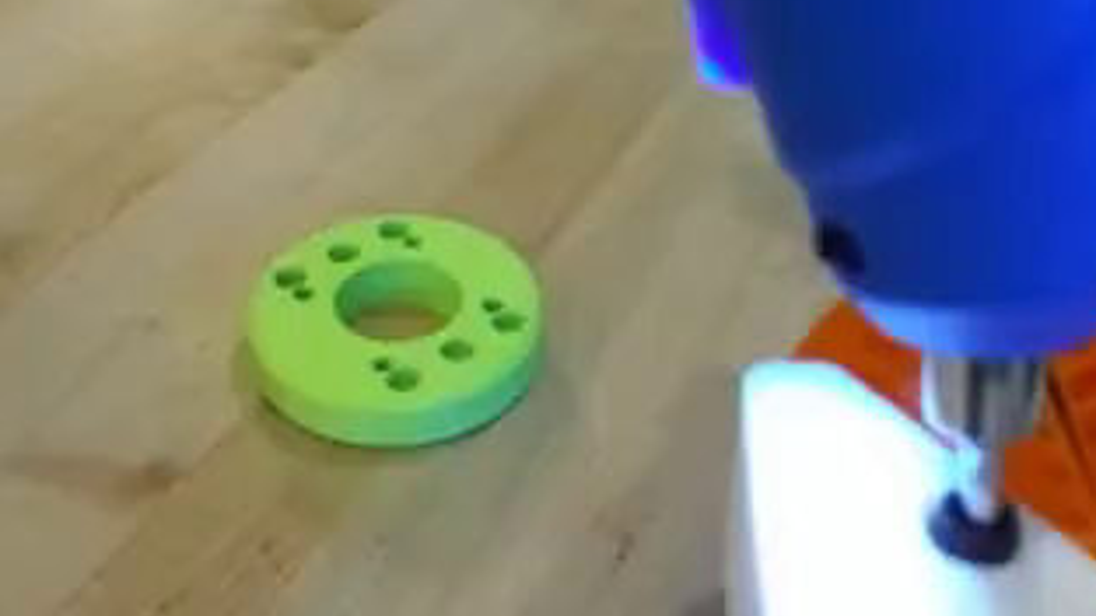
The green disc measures 0.085m across.
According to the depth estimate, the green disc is 0.407m from the camera.
